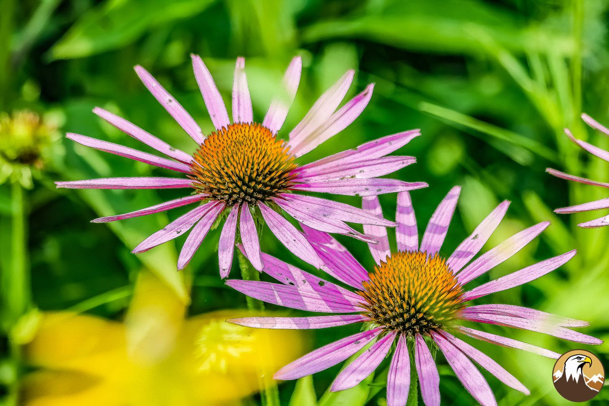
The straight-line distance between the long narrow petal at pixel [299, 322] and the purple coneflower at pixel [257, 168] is 2.1 inches.
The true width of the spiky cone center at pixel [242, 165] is 1.2 inches.
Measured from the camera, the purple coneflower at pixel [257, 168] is 9.9 inches away.
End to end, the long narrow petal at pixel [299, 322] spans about 1.5 inches.
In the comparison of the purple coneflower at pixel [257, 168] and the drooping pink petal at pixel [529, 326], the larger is the purple coneflower.
